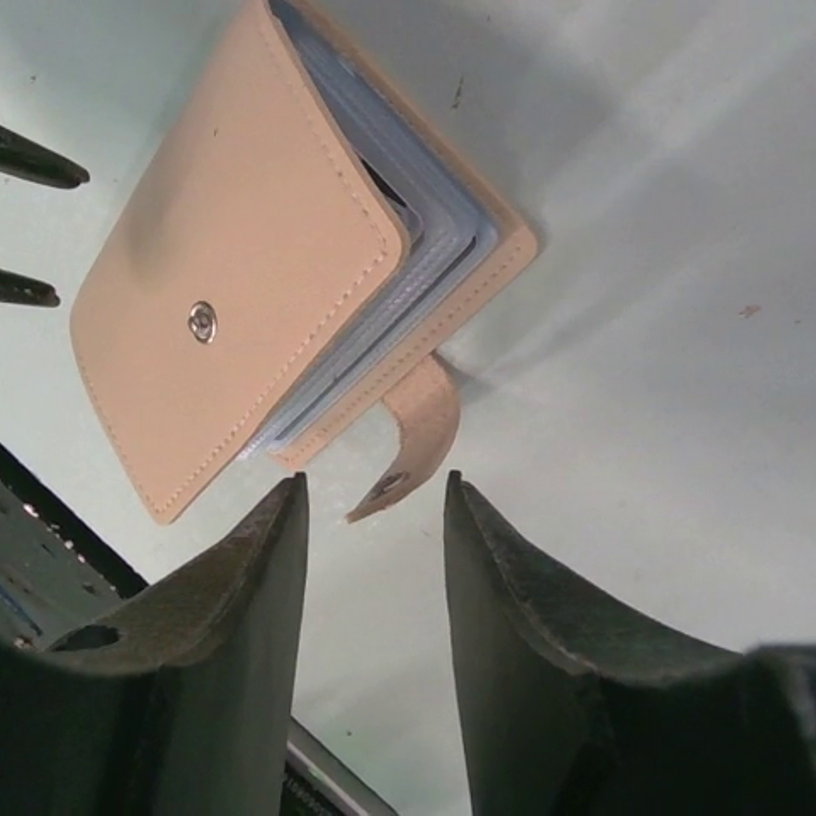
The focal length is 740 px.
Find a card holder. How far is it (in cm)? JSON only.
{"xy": [313, 245], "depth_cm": 13.1}
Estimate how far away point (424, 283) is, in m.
0.174
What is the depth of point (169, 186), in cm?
15.7
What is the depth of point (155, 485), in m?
0.176
